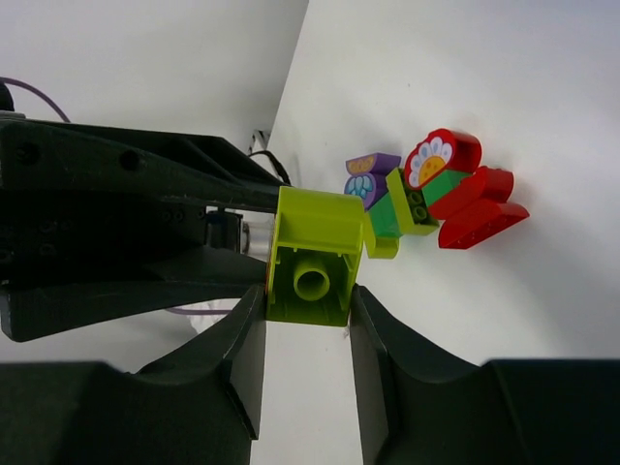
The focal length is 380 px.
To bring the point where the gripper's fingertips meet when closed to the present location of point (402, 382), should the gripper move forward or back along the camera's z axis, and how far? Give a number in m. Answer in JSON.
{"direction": "back", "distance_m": 0.086}

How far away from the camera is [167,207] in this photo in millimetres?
195

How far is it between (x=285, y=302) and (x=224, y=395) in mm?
74

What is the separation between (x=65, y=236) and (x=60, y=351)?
1.303 metres

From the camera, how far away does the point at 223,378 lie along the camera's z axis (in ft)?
0.232

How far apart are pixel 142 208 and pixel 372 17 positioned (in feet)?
1.365

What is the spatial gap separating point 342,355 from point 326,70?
412 millimetres

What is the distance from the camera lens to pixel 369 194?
1.324 ft

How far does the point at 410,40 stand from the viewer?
1.322ft

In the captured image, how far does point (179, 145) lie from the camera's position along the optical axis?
18.2 cm

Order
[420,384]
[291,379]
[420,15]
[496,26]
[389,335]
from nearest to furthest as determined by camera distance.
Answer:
[420,384] < [389,335] < [496,26] < [420,15] < [291,379]

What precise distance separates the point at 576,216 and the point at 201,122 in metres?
0.755

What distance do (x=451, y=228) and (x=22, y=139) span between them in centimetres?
26.9

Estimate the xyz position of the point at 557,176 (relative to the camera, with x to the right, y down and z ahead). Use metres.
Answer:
(0.164, -0.041, 0.258)

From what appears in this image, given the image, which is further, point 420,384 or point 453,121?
point 453,121

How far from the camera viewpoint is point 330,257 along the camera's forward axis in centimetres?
14.2

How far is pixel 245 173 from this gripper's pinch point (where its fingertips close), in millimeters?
77

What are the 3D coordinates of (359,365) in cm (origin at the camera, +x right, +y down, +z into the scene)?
(1.3, 3.9, 11.7)

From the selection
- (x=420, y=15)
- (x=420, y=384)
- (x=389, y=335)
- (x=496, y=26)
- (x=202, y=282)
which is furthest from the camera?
(x=420, y=15)

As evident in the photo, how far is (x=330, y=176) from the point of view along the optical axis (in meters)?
0.544

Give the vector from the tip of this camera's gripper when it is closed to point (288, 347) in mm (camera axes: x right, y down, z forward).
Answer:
(-45, 162, 487)

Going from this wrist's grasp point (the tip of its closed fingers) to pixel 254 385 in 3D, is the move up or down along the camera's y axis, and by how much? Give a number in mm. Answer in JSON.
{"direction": "down", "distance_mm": 19}

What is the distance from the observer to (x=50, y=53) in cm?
66.0

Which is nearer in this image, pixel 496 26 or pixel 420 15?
pixel 496 26

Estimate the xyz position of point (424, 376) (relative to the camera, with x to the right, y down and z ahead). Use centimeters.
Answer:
(1.7, 2.2, 6.1)

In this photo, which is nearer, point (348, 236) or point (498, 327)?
point (348, 236)

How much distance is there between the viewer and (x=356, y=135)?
490 millimetres
